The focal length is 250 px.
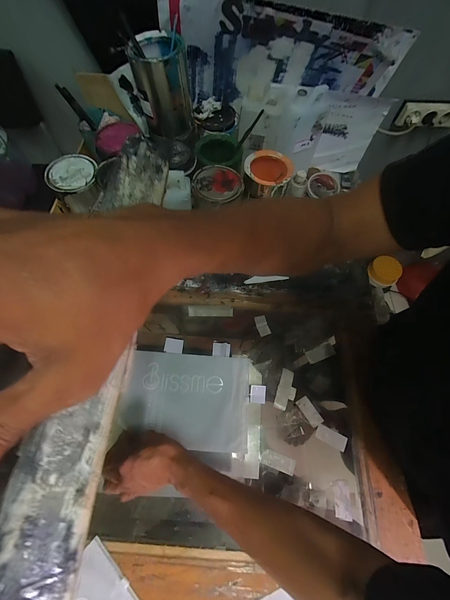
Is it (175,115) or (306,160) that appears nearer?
(175,115)

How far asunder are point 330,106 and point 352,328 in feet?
1.756

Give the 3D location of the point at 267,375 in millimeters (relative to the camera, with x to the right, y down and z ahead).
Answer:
(88, 155, 511)

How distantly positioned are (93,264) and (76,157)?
23.17 inches

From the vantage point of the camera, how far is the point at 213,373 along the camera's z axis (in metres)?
0.506

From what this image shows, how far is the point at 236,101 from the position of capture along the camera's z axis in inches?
24.38

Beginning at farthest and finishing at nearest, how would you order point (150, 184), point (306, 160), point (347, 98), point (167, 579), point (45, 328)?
point (306, 160) > point (347, 98) > point (167, 579) > point (150, 184) > point (45, 328)

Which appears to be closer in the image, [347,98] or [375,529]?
[375,529]

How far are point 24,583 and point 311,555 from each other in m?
0.289

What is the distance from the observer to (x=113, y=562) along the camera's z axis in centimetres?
38.7

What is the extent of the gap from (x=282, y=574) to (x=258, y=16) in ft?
2.694

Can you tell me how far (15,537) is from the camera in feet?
0.340

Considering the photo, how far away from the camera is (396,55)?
475mm

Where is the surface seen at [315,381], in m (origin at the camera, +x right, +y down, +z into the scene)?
(0.186, 0.167, 0.511)

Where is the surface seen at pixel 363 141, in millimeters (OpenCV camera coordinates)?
(374, -429, 673)

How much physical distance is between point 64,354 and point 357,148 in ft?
2.800

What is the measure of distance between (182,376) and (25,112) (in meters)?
0.872

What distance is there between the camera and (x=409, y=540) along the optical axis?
0.407 metres

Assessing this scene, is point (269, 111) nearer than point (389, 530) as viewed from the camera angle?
No

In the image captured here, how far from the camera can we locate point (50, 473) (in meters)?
0.115

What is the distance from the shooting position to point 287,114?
55.6 cm

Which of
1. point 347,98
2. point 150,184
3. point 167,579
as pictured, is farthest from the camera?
point 347,98

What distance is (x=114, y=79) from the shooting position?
0.599 m
